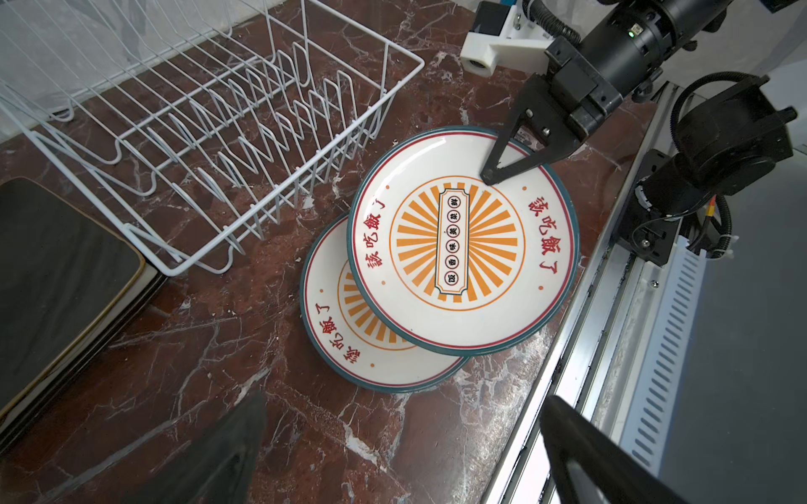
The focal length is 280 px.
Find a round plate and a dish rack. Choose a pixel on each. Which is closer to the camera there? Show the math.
Round plate: at (463, 253), depth ≈ 26.3 cm
Dish rack: at (231, 114), depth ≈ 40.4 cm
Compare the depths: 26.3 < 40.4
Closer to the camera: round plate
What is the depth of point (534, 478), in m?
0.267
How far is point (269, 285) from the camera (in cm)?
32.5
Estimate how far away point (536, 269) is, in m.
0.246
